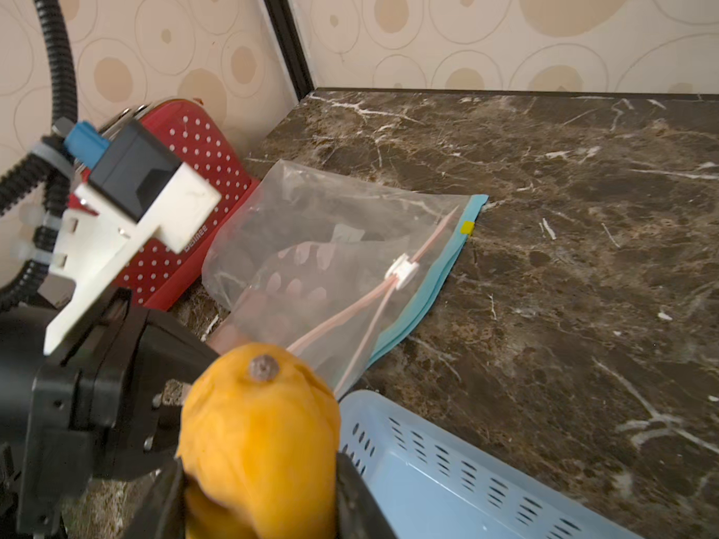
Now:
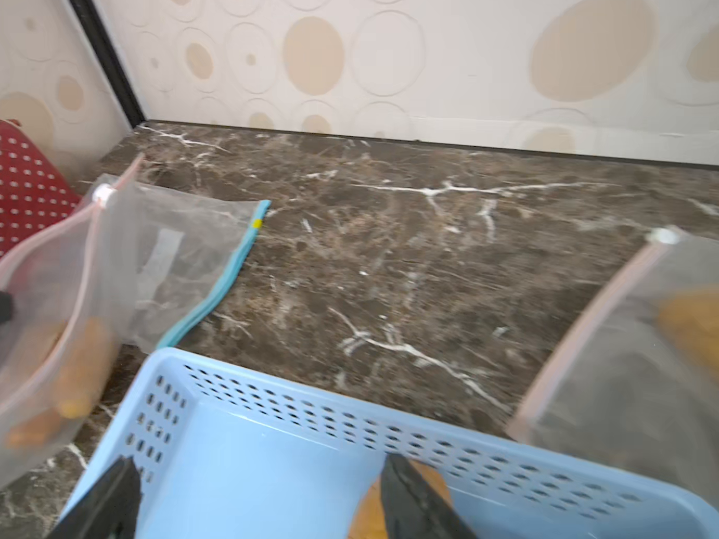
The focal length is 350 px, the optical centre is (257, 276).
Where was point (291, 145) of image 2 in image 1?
[516, 111]
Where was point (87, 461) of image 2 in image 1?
hidden
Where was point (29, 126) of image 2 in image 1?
[209, 104]
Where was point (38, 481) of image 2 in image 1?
hidden
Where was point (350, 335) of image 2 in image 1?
[642, 415]
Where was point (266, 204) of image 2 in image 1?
[482, 199]
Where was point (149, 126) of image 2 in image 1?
[318, 95]
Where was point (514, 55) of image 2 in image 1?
out of view
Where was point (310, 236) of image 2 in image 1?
[554, 245]
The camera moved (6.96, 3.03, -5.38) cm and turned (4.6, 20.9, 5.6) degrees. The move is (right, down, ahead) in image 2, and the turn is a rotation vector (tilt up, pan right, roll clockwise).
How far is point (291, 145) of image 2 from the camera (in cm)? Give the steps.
In image 1: (516, 111)
Lens distortion: small, but non-square pixels can throw off triangulation
Depth by eye ≈ 58.3 cm
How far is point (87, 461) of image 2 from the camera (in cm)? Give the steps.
In image 1: hidden, so can't triangulate
Depth by eye ≈ 33.1 cm
